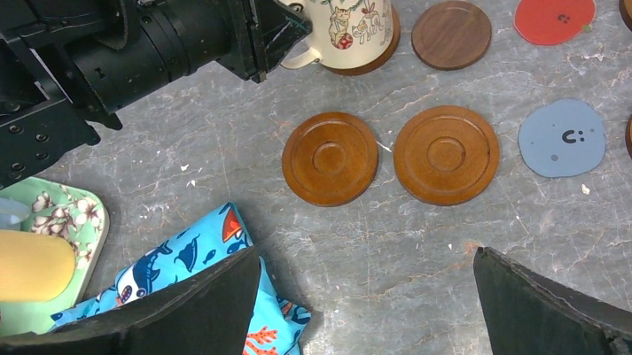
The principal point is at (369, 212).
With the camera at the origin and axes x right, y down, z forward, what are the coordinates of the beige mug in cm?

(-2.1, -17.8, 39.5)

